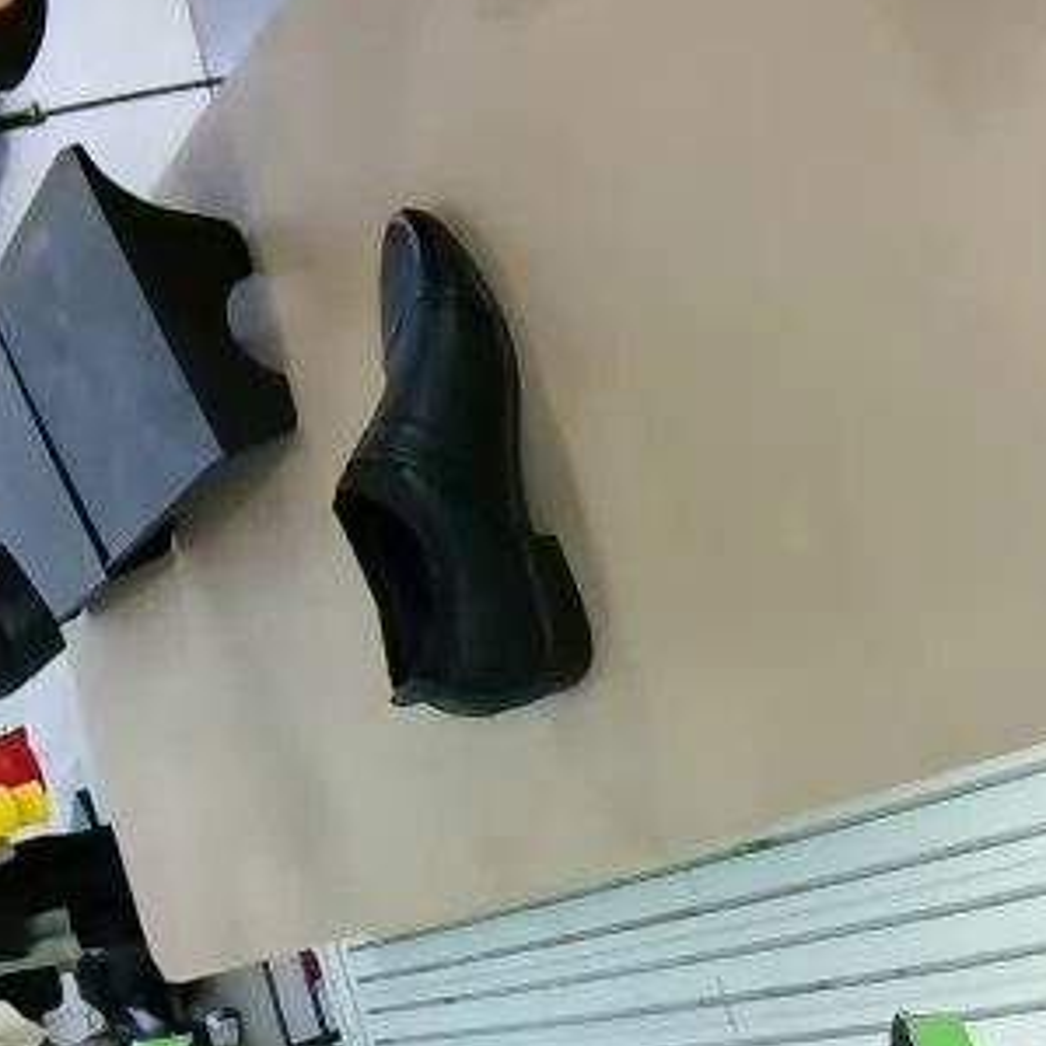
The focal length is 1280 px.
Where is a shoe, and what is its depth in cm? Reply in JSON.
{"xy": [484, 631], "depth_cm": 59.1}
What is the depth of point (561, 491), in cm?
63.4
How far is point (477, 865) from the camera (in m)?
0.741
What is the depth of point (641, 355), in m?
0.574
